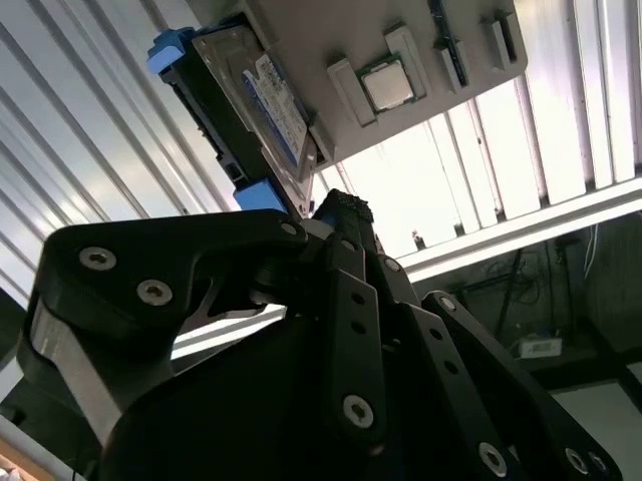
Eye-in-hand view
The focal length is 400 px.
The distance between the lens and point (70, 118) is 35 cm.
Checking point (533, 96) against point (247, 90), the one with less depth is point (247, 90).
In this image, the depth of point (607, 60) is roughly 30 cm.
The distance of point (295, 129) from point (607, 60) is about 25 cm.
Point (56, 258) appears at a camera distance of 7 cm.
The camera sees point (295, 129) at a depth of 27 cm.
